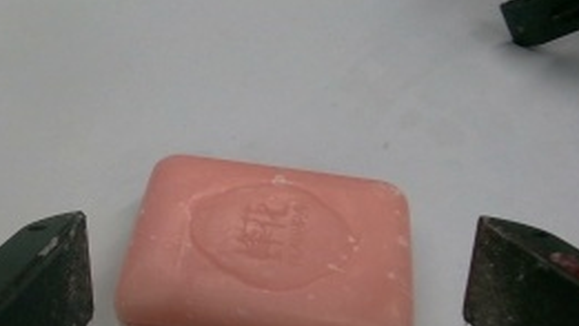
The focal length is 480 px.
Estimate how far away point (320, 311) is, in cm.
11.9
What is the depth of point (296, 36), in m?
0.218
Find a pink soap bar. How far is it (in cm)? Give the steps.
Location: (267, 273)
Opposite edges: (131, 241), (412, 284)
Size in the image = √((412 - 131)² + (284 - 241)²) = 284 px
Real size ≈ 7.4 cm
Distance = focal length × real size / size in the image = 480 × 7.4 / 284 = 12.5 cm
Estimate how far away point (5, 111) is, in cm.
18.8
